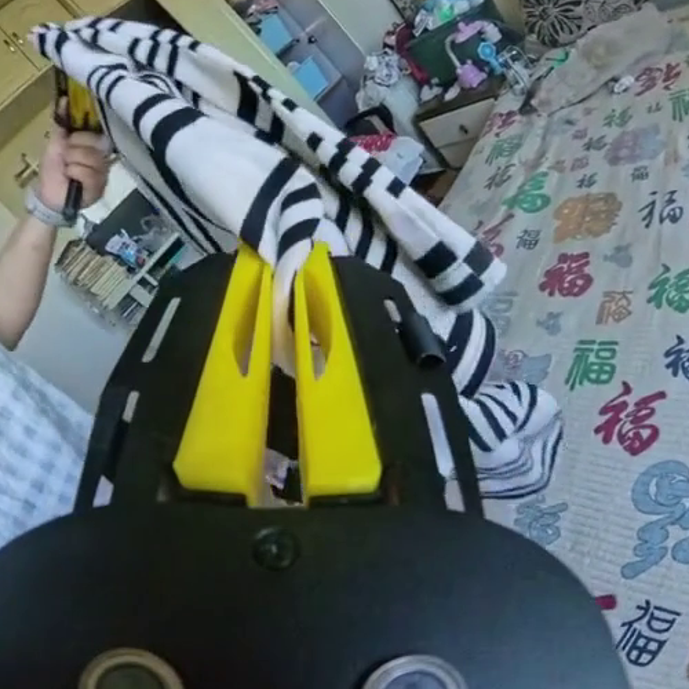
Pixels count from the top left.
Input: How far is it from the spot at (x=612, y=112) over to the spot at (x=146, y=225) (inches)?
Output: 96.7 in
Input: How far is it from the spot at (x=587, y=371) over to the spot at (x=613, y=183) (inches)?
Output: 19.2 in
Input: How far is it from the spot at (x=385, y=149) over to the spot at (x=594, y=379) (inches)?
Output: 52.4 in
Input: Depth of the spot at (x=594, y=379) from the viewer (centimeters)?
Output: 58.5 cm
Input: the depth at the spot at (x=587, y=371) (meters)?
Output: 0.602 m
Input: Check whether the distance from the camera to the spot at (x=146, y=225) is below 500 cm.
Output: yes
